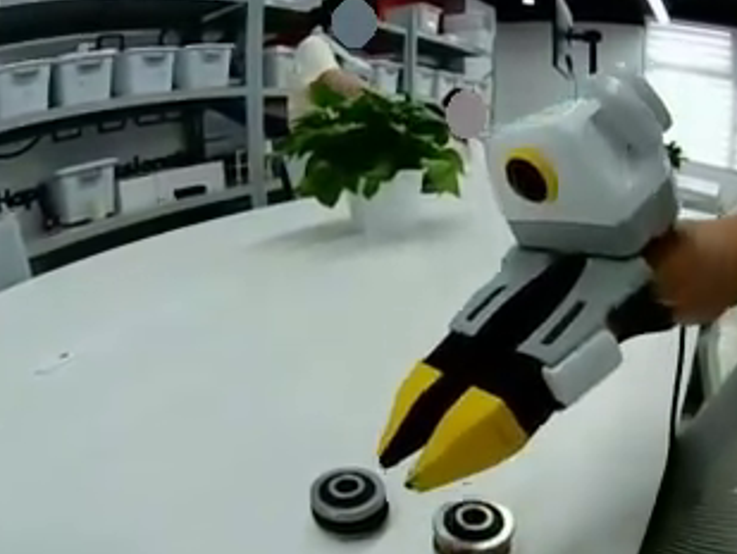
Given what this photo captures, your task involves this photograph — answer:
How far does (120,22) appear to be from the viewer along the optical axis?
2206 millimetres

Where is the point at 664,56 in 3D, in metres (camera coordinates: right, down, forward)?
(3.057, -2.676, 4.578)

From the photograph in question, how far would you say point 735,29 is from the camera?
3.96m

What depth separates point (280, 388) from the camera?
41.3cm

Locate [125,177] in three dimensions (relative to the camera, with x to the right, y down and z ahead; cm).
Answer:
(-125.6, -56.6, 238.4)

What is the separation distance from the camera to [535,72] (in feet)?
17.49

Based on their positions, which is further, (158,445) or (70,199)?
(70,199)

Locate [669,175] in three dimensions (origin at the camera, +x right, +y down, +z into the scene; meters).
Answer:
(0.126, -0.051, 0.190)

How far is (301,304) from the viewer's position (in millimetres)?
612

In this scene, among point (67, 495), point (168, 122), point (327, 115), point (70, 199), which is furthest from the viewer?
point (168, 122)

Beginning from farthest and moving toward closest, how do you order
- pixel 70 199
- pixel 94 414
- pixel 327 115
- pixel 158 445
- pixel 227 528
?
1. pixel 70 199
2. pixel 327 115
3. pixel 94 414
4. pixel 158 445
5. pixel 227 528

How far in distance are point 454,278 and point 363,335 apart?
221mm

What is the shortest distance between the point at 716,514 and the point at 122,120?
2.97 metres

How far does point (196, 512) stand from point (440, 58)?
4.64 m

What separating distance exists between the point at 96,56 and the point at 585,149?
2.32 metres

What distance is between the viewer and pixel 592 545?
22.0 centimetres

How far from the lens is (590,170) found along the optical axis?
184mm

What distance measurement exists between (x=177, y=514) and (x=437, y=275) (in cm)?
50.6

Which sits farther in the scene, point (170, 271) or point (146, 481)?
point (170, 271)

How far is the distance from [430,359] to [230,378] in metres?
0.26

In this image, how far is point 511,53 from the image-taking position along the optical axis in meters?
5.46

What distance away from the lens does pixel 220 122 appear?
113.12 inches

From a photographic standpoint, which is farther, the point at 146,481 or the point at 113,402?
the point at 113,402
